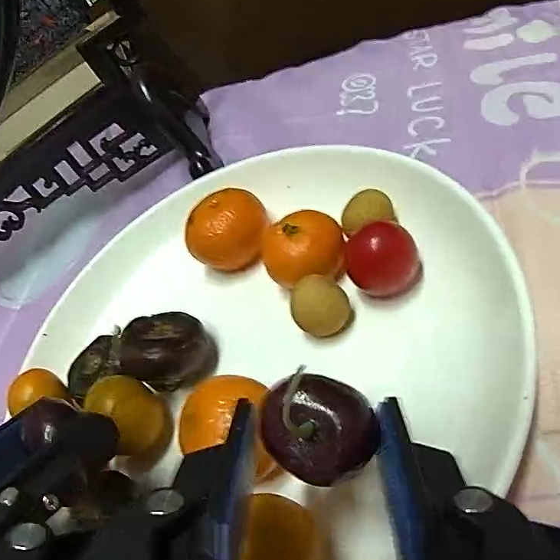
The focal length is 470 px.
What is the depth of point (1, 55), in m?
0.253
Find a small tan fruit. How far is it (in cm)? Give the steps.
Pixel: (320, 306)
Endpoints: (294, 285), (344, 327)
Span in the image = sqrt((344 - 294)^2 + (327 - 285)^2) = 65 px
Physical span ≈ 2.6 cm
Distance = focal length * physical span / span in the image = 470 * 2.6 / 65 = 18.8 cm
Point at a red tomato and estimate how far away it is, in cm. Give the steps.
Pixel: (380, 254)
Endpoints: (369, 224), (393, 295)
Span in the image = sqrt((393 - 369)^2 + (295 - 224)^2) = 75 px
Physical span ≈ 3.0 cm
Distance = focal length * physical span / span in the image = 470 * 3.0 / 75 = 18.8 cm
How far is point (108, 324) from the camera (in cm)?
25.7
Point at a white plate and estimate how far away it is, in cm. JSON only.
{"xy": [452, 348], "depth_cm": 16.8}
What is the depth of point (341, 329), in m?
0.193
